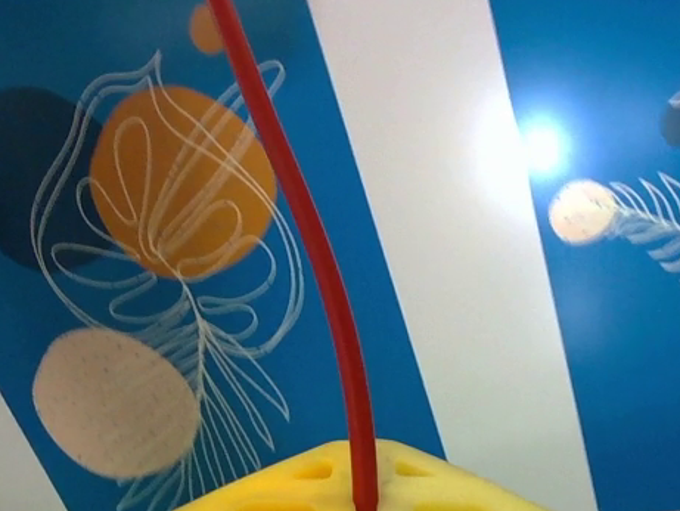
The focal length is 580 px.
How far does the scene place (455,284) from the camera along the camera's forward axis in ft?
1.564

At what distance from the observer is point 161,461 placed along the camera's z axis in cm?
58.7

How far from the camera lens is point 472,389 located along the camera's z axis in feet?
1.663

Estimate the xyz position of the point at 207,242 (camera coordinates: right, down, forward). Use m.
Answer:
(-0.113, -0.010, 0.498)

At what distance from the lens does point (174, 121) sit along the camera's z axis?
1.534 feet

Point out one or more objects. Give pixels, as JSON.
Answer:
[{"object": "red cable", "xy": [301, 206]}]

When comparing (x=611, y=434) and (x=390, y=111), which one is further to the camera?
(x=611, y=434)

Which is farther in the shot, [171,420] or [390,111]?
[171,420]

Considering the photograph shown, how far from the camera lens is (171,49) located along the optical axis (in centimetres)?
44.9

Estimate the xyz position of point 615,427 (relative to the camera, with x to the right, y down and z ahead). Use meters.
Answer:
(0.243, 0.151, 0.498)

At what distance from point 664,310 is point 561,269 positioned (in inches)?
3.59

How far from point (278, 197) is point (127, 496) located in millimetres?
373

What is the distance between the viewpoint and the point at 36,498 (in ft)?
2.066

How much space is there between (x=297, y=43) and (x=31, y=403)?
1.450ft

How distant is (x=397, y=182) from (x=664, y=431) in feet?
1.053

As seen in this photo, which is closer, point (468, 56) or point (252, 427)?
point (468, 56)

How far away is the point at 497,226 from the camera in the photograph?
0.455 meters

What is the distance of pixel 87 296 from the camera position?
1.752ft
